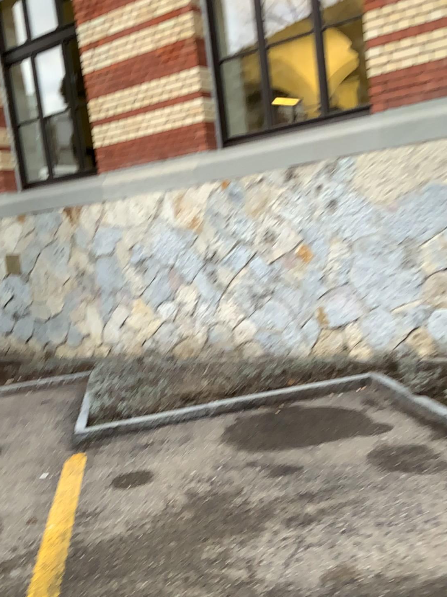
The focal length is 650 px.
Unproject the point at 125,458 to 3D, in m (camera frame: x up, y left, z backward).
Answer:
(-1.04, 0.64, -4.17)

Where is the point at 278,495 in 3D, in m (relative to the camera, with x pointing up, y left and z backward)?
(-1.00, -0.28, -3.26)

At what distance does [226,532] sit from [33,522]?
1146mm

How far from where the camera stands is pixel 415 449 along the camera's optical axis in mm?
3561

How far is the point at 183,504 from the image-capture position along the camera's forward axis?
132 inches

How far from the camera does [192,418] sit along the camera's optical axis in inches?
187

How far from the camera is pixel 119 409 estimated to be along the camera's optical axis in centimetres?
491

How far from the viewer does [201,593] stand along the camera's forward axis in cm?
248

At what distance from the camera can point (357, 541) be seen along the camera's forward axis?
267cm

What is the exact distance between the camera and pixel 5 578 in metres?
2.86

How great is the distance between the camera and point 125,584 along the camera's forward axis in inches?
104

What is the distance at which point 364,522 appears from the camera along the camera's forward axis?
2820 mm

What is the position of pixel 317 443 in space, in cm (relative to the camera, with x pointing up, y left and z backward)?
(-88, -58, -392)
